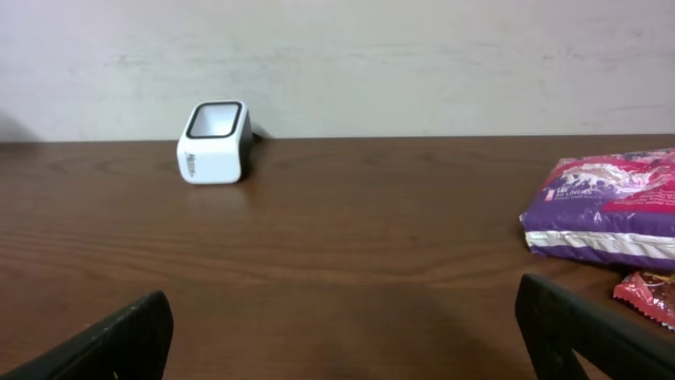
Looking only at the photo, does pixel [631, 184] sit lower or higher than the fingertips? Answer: In the photo, pixel [631, 184] appears higher than the fingertips.
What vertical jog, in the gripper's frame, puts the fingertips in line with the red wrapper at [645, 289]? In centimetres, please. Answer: In the gripper frame, the vertical correction needed to align with the red wrapper at [645, 289] is 11.9 cm down.
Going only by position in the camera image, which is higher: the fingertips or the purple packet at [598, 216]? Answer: The purple packet at [598, 216] is higher in the camera image.
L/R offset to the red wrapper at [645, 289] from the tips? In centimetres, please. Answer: Estimate: 25.3 cm right.
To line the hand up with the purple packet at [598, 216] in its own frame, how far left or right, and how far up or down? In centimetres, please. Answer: The gripper should go 22.1 cm right and 6.9 cm down.
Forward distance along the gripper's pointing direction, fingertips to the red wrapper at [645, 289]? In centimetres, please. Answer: About 14.8 cm, forward only.
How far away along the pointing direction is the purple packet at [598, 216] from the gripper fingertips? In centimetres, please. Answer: About 17.9 cm.
